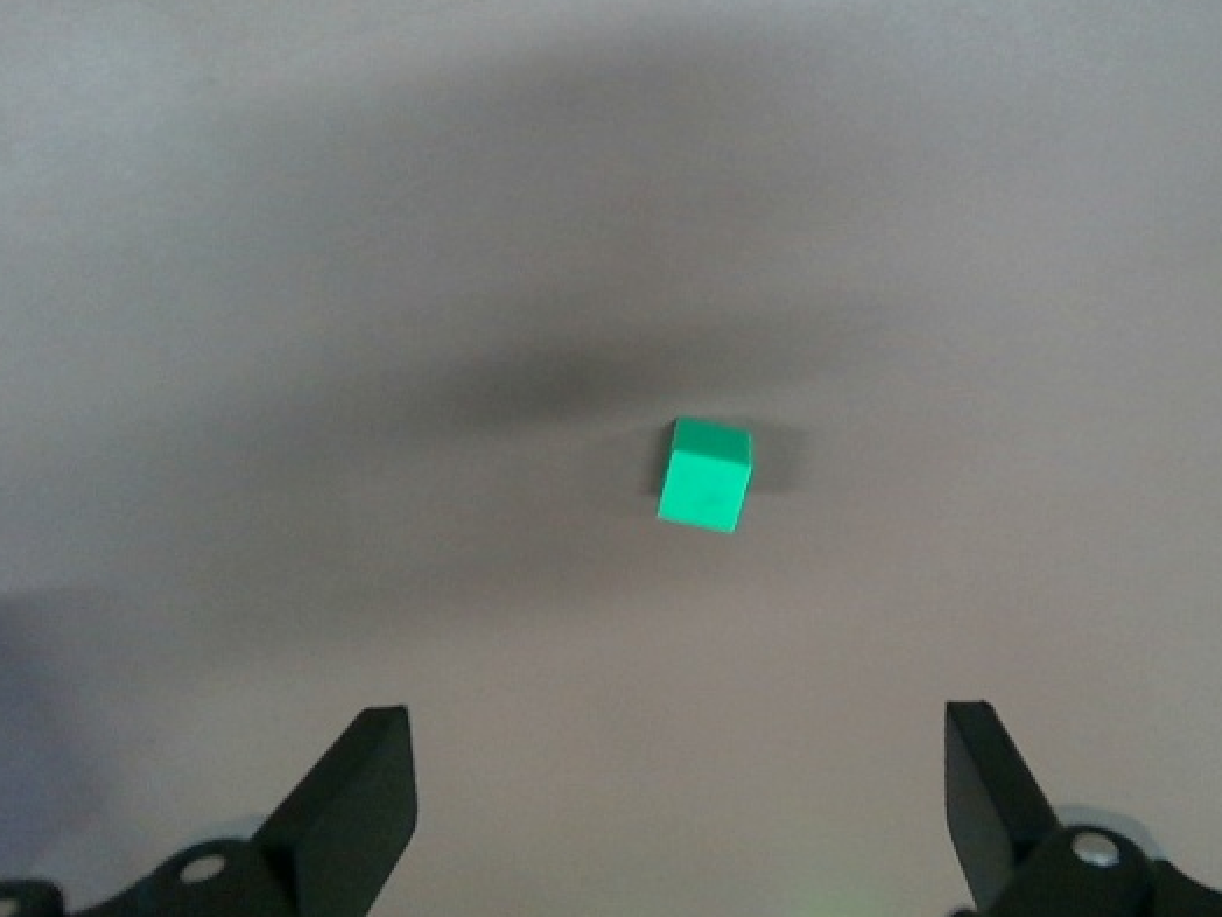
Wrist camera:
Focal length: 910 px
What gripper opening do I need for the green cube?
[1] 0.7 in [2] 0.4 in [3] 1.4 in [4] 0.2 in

[3] 1.4 in

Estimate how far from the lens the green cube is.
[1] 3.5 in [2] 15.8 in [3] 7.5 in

[2] 15.8 in

